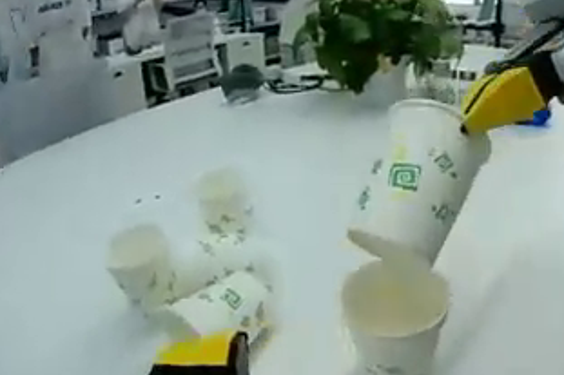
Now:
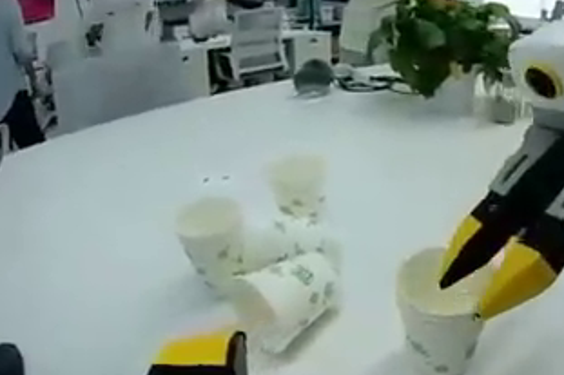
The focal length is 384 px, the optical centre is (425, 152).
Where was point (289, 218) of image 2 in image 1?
[216, 237]
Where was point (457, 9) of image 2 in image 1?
[383, 1]
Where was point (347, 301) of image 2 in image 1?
[286, 319]
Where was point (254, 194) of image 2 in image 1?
[186, 212]
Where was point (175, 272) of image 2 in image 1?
[110, 306]
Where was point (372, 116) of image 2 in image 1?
[303, 118]
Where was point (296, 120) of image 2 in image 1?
[226, 129]
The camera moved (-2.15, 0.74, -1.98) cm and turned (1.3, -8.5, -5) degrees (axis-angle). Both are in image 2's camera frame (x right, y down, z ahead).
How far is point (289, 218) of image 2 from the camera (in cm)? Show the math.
In image 1: (216, 237)
Lens distortion: too large to triangulate
Depth by eye ≈ 37.4 cm
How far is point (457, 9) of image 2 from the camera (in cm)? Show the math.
In image 1: (383, 1)
Lens distortion: too large to triangulate
Depth by eye ≈ 86.7 cm
